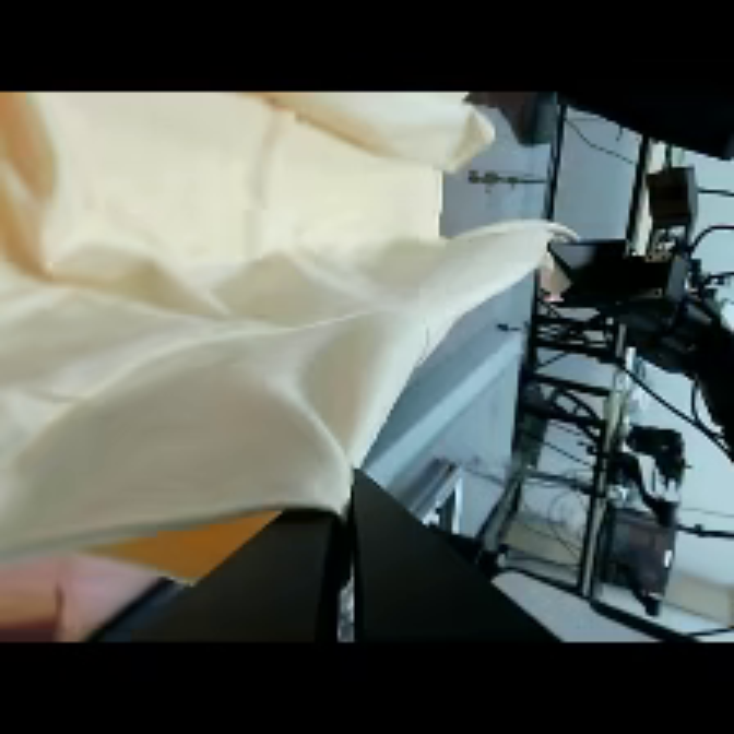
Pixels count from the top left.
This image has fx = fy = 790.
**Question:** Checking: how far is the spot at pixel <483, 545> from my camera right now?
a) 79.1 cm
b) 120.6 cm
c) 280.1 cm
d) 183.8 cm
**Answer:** a

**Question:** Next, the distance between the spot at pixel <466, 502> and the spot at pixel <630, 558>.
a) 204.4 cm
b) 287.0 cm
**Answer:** a

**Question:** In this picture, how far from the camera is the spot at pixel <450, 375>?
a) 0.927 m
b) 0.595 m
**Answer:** a

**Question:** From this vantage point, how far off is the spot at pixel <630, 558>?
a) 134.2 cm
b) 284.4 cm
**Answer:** b

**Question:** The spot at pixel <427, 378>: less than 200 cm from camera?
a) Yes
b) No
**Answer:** a

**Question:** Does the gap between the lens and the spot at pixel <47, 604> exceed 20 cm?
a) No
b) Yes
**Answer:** b

